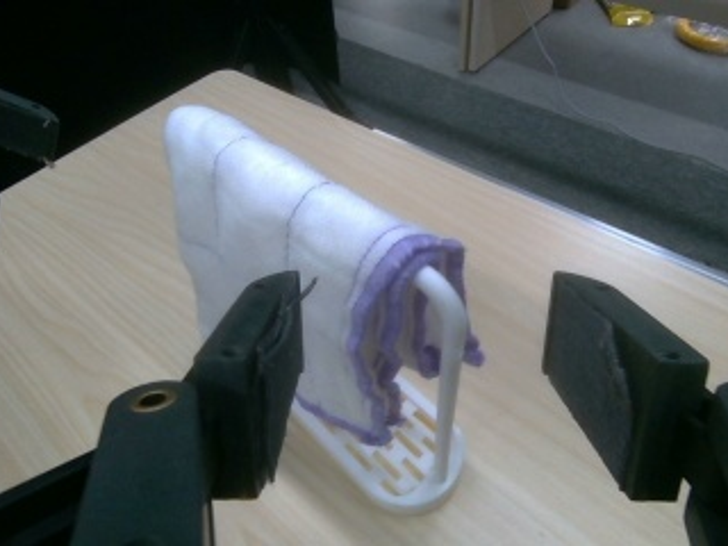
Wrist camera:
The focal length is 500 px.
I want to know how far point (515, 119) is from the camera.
Approx. 1512 millimeters.
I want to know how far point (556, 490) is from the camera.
Approx. 285 millimeters.
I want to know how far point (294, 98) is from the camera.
Approx. 570 millimeters.
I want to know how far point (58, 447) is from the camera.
Approx. 335 millimeters.
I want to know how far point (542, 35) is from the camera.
Approx. 1811 millimeters.
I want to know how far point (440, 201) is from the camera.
Approx. 444 millimeters.
